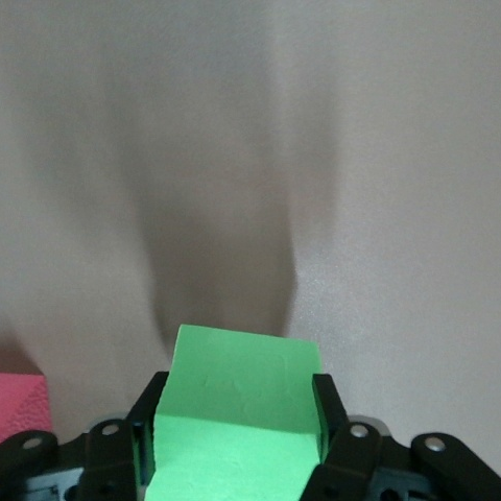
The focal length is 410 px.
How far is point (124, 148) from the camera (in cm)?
18.6
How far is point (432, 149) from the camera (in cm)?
18.9
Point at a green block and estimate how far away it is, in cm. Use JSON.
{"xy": [236, 420], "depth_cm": 13.0}
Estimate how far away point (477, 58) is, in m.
0.177
